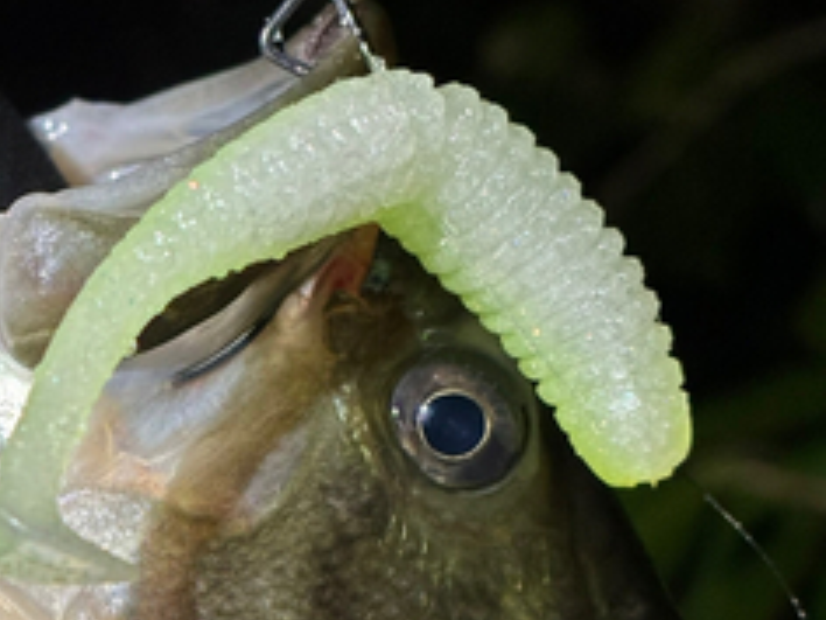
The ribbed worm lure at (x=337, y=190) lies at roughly 24.7 cm from the camera.
